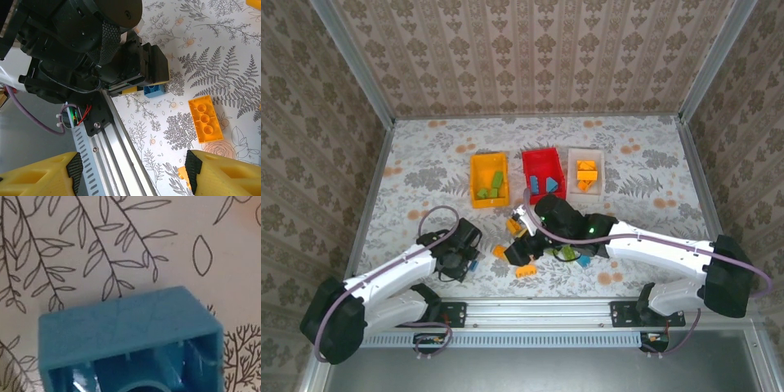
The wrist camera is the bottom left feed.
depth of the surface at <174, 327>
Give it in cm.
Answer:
roughly 6.9 centimetres
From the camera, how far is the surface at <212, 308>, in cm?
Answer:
roughly 9.2 centimetres
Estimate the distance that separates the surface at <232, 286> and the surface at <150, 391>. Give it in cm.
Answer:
roughly 3.3 centimetres
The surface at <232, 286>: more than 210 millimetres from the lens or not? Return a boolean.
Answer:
false
